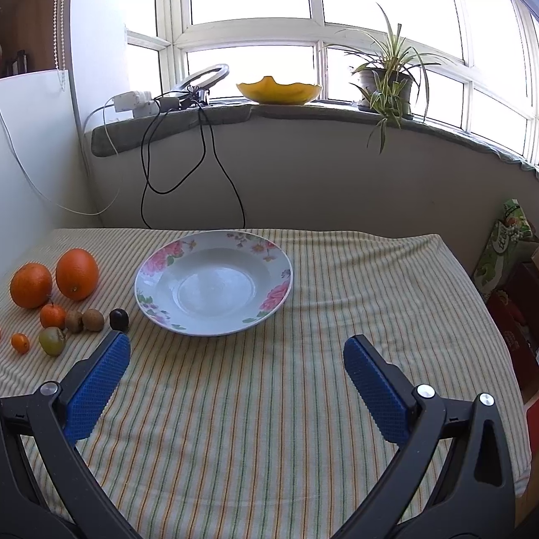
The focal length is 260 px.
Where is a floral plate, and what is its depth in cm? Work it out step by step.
Location: (208, 283)
Opposite edges: (135, 290), (292, 276)
Size in the image = √((292 − 135)² + (290 − 276)²) = 158 px
Physical size ≈ 17.1 cm
Distance from the camera = focal length × physical size ÷ size in the image = 260 × 17.1 ÷ 158 = 28.1 cm
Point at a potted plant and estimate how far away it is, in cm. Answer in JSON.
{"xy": [385, 79], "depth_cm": 30.7}
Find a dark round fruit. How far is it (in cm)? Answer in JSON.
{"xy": [118, 317], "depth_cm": 25.4}
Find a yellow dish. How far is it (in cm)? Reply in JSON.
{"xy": [266, 92], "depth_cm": 43.3}
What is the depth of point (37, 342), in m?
0.239
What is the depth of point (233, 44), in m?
0.910
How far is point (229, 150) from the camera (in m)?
0.518
